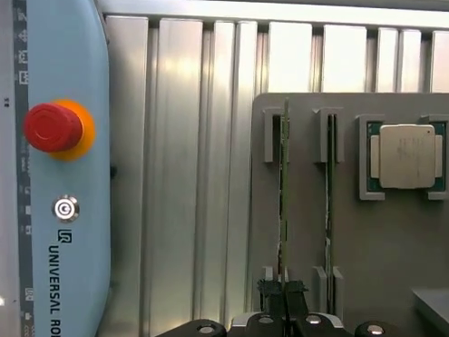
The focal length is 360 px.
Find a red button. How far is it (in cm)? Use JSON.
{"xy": [53, 127], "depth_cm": 20.2}
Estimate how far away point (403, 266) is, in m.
0.259
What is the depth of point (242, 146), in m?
0.262
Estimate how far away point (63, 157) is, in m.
0.222
